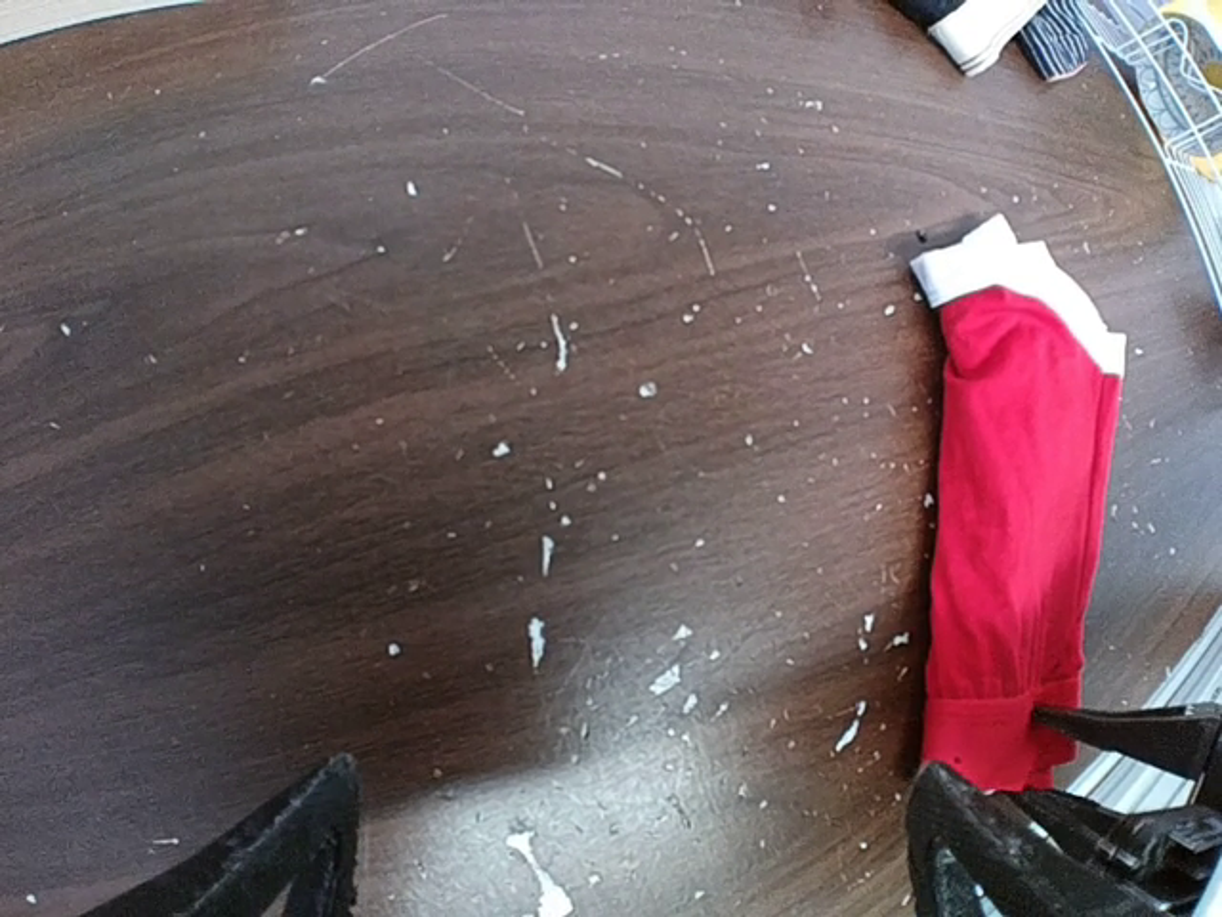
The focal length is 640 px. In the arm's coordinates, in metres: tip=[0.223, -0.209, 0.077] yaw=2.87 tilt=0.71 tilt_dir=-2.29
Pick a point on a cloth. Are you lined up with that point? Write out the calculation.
Cloth: pixel (1037, 362)
Where the gripper would land if it went straight down: (546, 727)
Offset right in the image ≈ 0.172 m
Offset up in the image ≈ 0.113 m
Image right, in the arm's axes = (cos(yaw), sin(yaw)) = (cos(2.87), sin(2.87)) = (-0.963, 0.268)
Image up, in the arm's axes = (-sin(yaw), cos(yaw)) = (-0.268, -0.963)
Move = offset right × image right + offset up × image up = 0.172 × (-0.963, 0.268) + 0.113 × (-0.268, -0.963) = (-0.196, -0.063) m
Goal = tip + move = (0.223, -0.209) + (-0.196, -0.063) = (0.027, -0.272) m
Distance to move = √((-0.196)² + (-0.063)²) = 0.206 m
Lined up (within 0.02 m)? 0.206 ≥ 0.02, so no
